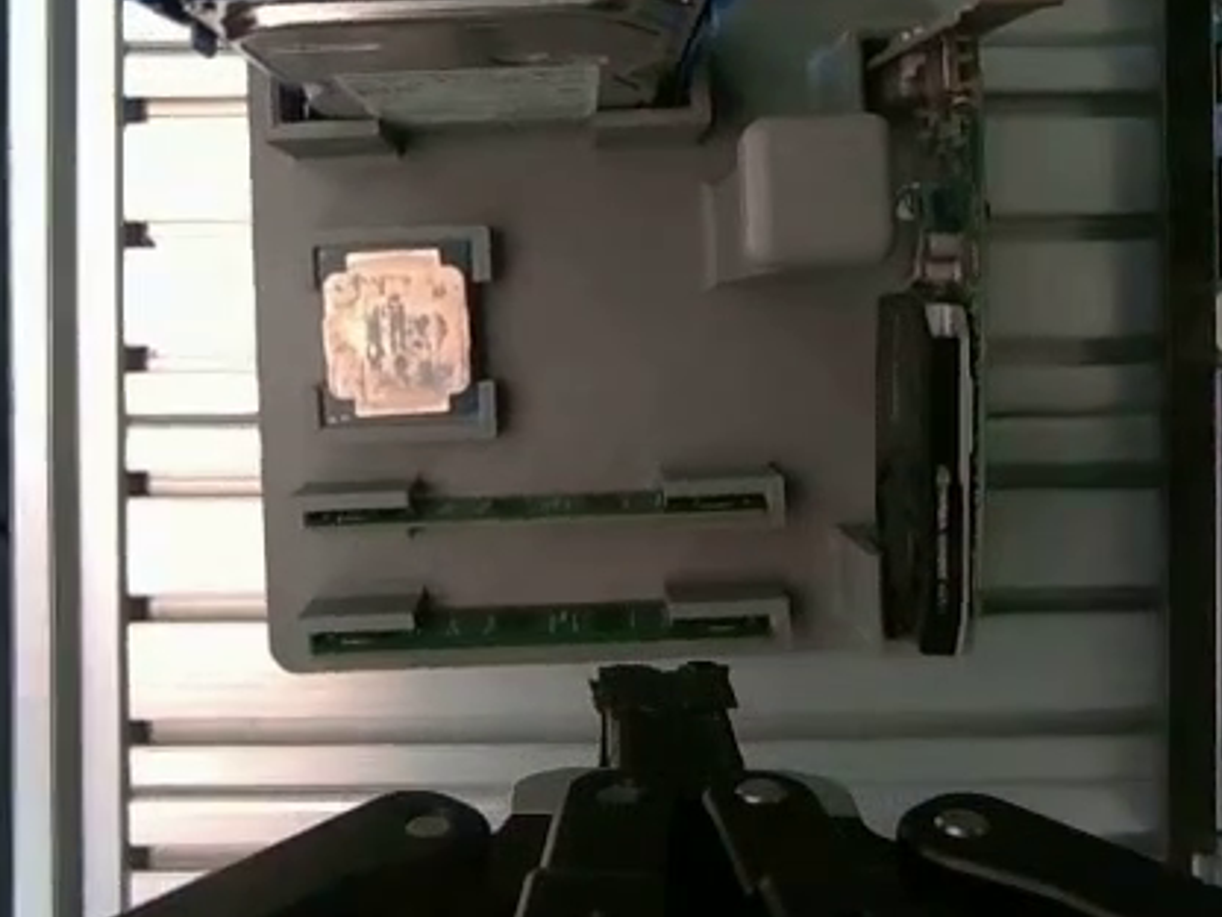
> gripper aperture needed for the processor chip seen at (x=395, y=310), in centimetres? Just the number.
4.3
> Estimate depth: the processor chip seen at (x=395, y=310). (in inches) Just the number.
13.7
